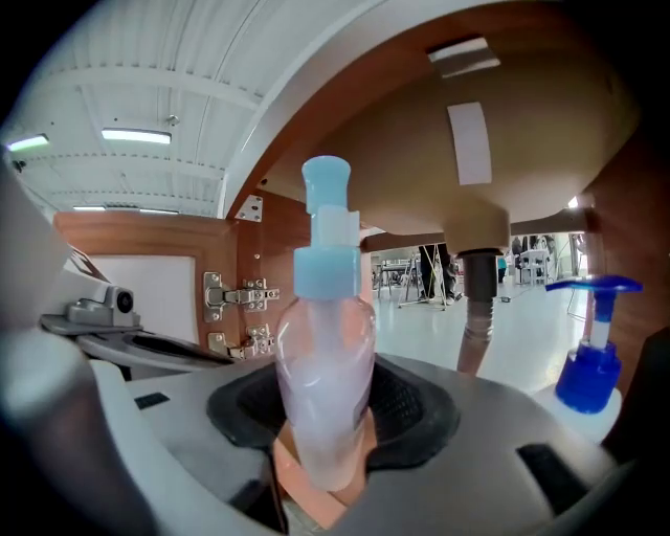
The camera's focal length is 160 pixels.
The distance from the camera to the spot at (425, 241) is 31.7 cm.
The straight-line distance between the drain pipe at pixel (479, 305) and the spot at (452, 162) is 13.7 cm.
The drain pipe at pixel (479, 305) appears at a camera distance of 12.9 cm.
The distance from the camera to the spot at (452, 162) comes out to 8.5 cm.
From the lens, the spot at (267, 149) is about 8.2 cm away.
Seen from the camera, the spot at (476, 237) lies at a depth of 12.0 cm.
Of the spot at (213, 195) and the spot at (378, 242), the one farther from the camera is the spot at (213, 195).
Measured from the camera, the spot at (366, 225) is 44.6 cm away.
